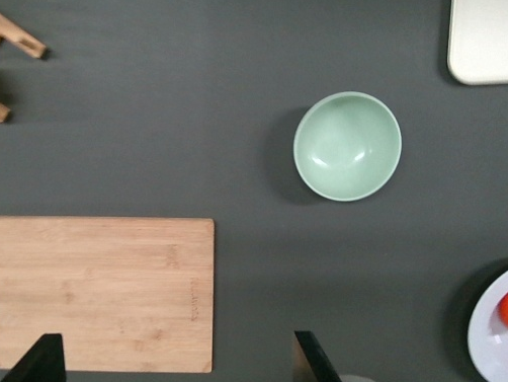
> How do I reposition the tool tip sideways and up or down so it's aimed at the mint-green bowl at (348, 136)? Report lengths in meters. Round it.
0.20m right, 0.13m up
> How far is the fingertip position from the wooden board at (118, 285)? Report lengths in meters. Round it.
0.43m
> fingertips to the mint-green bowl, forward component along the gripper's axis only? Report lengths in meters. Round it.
0.38m
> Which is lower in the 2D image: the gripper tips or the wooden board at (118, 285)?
the gripper tips
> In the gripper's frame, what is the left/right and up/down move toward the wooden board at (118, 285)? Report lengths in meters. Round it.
0.12m left, 0.08m down
